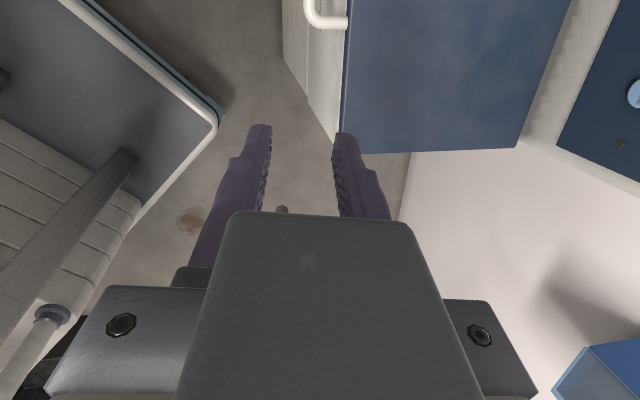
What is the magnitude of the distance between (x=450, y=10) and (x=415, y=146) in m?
0.13

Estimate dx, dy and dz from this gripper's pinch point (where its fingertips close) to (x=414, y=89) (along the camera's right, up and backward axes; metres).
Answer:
(0.106, 0.083, -0.152)

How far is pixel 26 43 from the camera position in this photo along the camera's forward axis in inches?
26.02

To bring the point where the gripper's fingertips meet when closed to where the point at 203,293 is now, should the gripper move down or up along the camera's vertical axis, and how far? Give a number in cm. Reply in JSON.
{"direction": "down", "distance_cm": 4.9}

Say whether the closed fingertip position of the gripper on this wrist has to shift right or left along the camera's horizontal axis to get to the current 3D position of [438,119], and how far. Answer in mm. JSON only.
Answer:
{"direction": "right", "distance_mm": 140}

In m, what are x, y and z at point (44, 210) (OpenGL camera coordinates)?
(-0.575, -0.022, -0.646)

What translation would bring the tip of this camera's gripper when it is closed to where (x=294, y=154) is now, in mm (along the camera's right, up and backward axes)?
(-85, 137, -976)

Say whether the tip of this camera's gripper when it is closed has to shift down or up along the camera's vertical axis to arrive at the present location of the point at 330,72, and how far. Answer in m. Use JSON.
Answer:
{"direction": "up", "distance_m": 0.115}

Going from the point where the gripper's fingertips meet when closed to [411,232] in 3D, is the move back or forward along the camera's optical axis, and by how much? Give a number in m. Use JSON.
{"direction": "back", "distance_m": 0.114}

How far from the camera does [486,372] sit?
0.183 feet

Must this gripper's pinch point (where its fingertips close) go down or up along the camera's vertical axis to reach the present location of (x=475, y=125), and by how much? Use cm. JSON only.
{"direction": "up", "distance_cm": 5.4}

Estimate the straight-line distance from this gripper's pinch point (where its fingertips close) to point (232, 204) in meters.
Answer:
0.07

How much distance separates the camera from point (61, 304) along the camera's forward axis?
55.0 cm

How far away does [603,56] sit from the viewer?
288 mm

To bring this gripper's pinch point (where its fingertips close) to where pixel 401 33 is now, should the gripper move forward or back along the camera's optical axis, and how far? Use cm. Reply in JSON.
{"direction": "forward", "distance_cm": 12.2}

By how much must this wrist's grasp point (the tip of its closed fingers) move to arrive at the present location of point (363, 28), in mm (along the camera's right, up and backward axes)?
(49, 125, -114)

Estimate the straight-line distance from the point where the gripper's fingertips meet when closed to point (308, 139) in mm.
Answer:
975

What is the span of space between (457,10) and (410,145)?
0.13 meters

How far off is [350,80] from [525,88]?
0.20 metres

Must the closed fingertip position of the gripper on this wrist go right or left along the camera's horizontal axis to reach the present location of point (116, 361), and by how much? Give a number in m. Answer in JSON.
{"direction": "left", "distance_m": 0.023}
